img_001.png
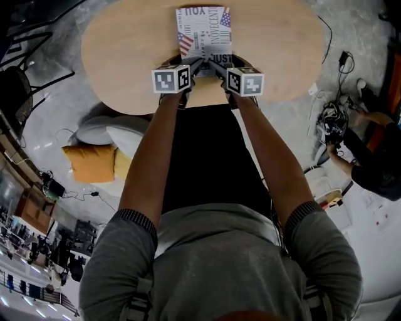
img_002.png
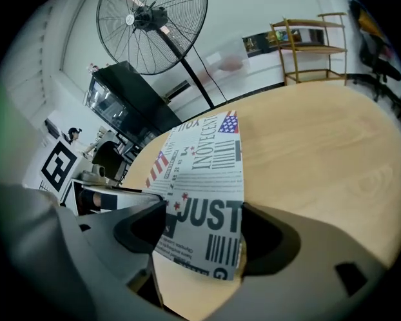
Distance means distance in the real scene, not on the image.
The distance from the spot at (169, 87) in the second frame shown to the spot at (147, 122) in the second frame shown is 76.3 centimeters.
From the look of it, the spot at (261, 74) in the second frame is 66.3 centimeters from the camera.
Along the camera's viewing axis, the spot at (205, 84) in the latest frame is 83.9 centimeters out.
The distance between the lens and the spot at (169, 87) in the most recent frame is 107.2 centimeters.
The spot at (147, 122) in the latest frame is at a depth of 69.8 centimeters.
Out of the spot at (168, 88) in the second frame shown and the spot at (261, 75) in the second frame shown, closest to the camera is the spot at (261, 75) in the second frame shown.
